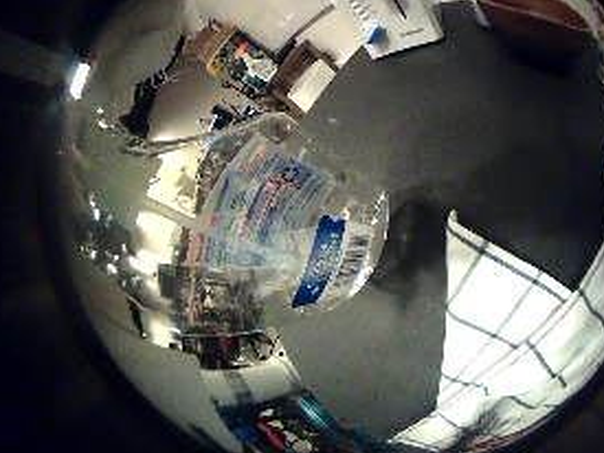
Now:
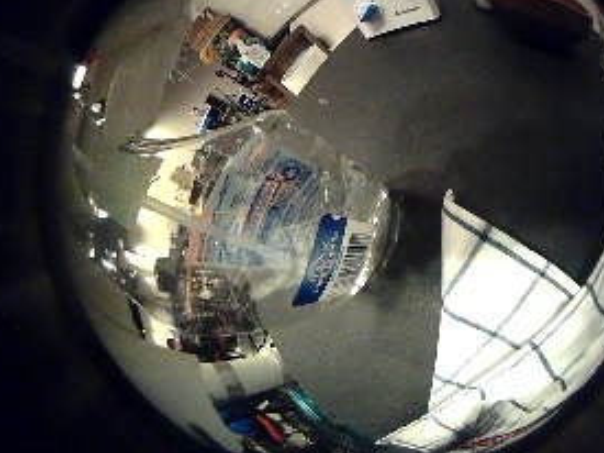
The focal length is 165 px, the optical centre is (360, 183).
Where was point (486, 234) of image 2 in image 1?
[483, 248]
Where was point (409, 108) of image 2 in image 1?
[414, 128]
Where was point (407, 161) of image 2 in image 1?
[413, 179]
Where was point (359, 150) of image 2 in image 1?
[365, 167]
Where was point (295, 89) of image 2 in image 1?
[302, 104]
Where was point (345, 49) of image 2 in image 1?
[352, 68]
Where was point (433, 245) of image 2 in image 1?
[438, 256]
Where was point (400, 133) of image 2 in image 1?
[406, 152]
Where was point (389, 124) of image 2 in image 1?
[396, 143]
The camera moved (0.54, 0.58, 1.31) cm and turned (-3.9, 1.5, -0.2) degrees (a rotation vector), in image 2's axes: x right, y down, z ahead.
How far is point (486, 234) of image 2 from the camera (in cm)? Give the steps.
Same point in image 1: (483, 248)
Lens distortion: too large to triangulate
Depth by eye: about 7.9 cm
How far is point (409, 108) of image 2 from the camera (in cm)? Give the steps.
Same point in image 1: (414, 128)
Lens distortion: small
Corrected for the turn = (414, 128) rotated by (3.9, -1.5, 0.2) degrees = (411, 116)
Parallax in y = 116 - 108 = 8 px, too small to triangulate
Depth by eye: about 17.5 cm
